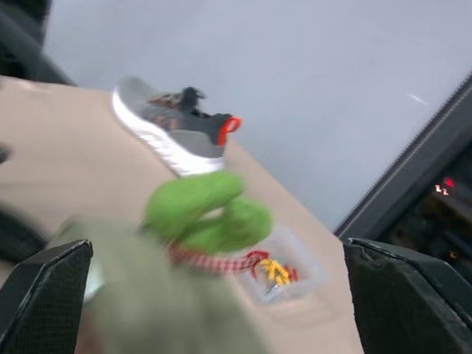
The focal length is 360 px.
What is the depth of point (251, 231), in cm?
23.9
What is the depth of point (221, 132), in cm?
56.4
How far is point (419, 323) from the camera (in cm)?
6.8
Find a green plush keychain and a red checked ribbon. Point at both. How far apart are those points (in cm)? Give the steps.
Green plush keychain: pixel (202, 213), depth ≈ 23.4 cm
Red checked ribbon: pixel (176, 251), depth ≈ 23.6 cm
Difference across the image ≈ 3.0 cm
Depth difference = 23.6 - 23.4 = 0.2 cm
Total distance = sqrt(difference across the image^2 + depth difference^2) = sqrt(3.0^2 + 0.2^2) = 3.0 cm
